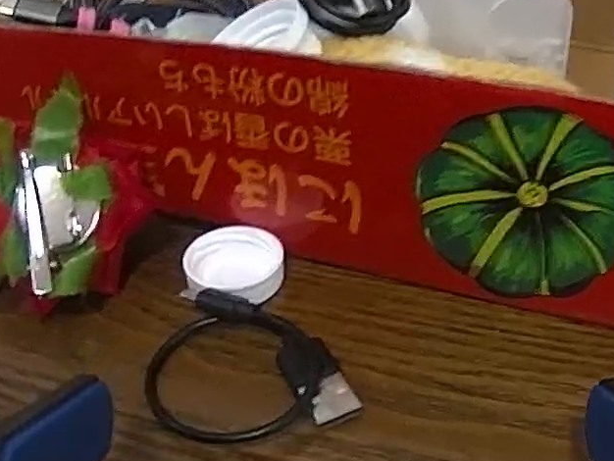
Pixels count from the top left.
Input: Is the white cap near (238, 257) skinnier than 0.057m?
A) No
B) Yes
Output: B)
Input: Is the box near (537, 199) on the right-hand or left-hand side of the white cap near (238, 257) in this picture?
A) left
B) right
Output: B)
